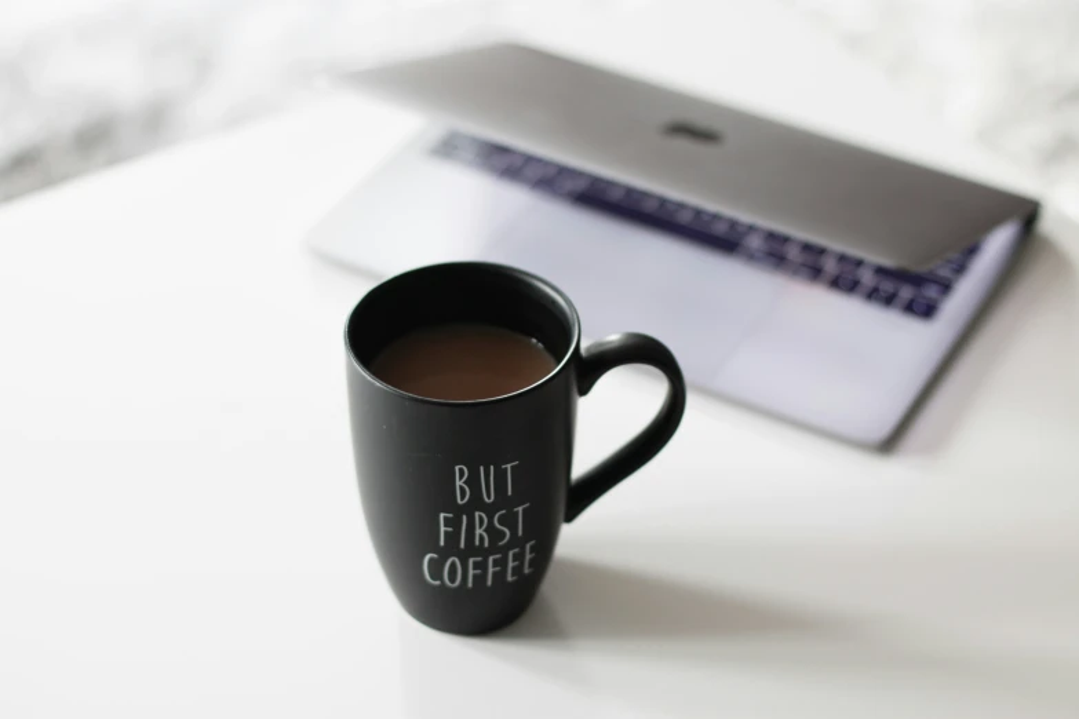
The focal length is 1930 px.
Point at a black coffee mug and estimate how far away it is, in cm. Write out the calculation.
Position in the image: (483, 451)
Opposite edges: (447, 630), (516, 272)
Apparent size = √((516 − 447)² + (630 − 272)²) = 365 px
Physical size ≈ 12.4 cm
Distance = focal length × physical size ÷ apparent size = 1930 × 12.4 ÷ 365 = 65.6 cm
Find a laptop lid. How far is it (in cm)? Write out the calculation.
Position in the image: (702, 154)
Opposite edges: (343, 77), (1032, 215)
Apparent size = √((1032 − 343)² + (215 − 77)²) = 703 px
Physical size ≈ 30.8 cm
Distance = focal length × physical size ÷ apparent size = 1930 × 30.8 ÷ 703 = 84.6 cm
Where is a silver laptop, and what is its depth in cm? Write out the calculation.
Position in the image: (691, 232)
Opposite edges: (349, 77), (977, 309)
Apparent size = √((977 − 349)² + (309 − 77)²) = 669 px
Physical size ≈ 29.6 cm
Distance = focal length × physical size ÷ apparent size = 1930 × 29.6 ÷ 669 = 85.4 cm
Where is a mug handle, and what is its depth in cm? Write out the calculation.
Position in the image: (646, 435)
Opposite edges: (571, 521), (648, 336)
Apparent size = √((648 − 571)² + (521 − 336)²) = 200 px
Physical size ≈ 6.9 cm
Distance = focal length × physical size ÷ apparent size = 1930 × 6.9 ÷ 200 = 66.6 cm
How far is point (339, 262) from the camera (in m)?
0.864
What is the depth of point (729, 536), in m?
0.738
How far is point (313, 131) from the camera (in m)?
0.963
